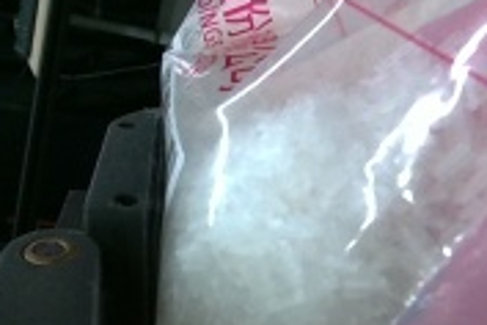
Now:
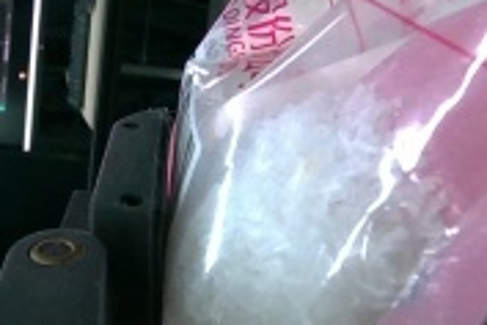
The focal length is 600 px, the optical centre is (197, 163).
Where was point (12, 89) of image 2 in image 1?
out of view
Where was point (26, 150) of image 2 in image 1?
out of view
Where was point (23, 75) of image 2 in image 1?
out of view
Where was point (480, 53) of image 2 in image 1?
moved
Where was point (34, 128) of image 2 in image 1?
out of view
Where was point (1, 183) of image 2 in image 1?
out of view
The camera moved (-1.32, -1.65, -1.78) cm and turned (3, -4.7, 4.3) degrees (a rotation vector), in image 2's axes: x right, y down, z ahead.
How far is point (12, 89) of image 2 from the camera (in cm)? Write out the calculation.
Same point in image 1: out of view, so can't triangulate
Depth ≈ 170.9 cm
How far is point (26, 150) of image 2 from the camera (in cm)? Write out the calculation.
Same point in image 1: out of view, so can't triangulate
Depth ≈ 176.0 cm
